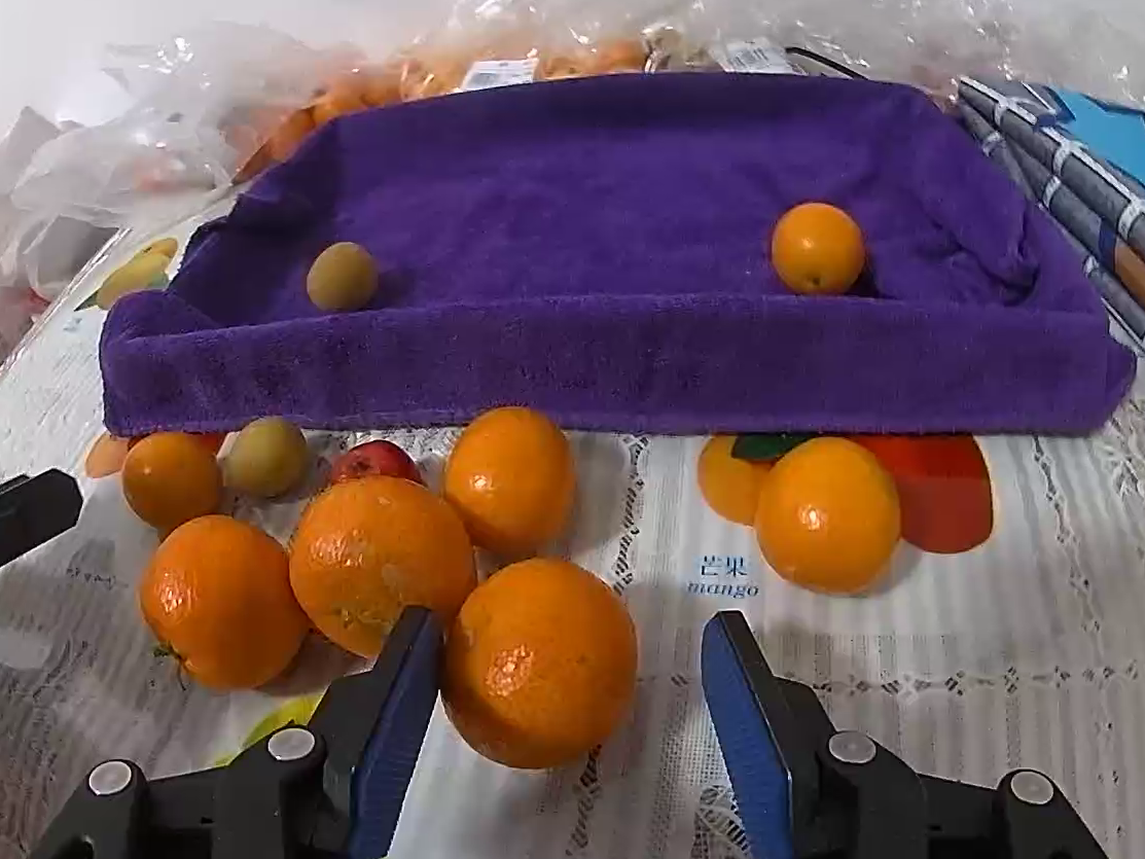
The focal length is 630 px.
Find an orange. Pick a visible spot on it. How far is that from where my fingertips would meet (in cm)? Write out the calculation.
Where the fingertips would meet: pixel (579, 638), depth ~ 12.9 cm
Orange: pixel (539, 665), depth ~ 9.6 cm
Ahead = object depth - fingertip depth = 9.6 - 12.9 = -3.3 cm
Right of the fingertips ~ -0.7 cm
Down from the fingertips ~ -0.5 cm
Total distance = sqrt(ahead**2 + right**2 + down**2) = sqrt((-3.3)**2 + (-0.7)**2 + (-0.5)**2) = 3.4 cm
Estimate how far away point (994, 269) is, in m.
0.177
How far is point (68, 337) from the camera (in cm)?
28.3
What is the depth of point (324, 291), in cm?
21.5
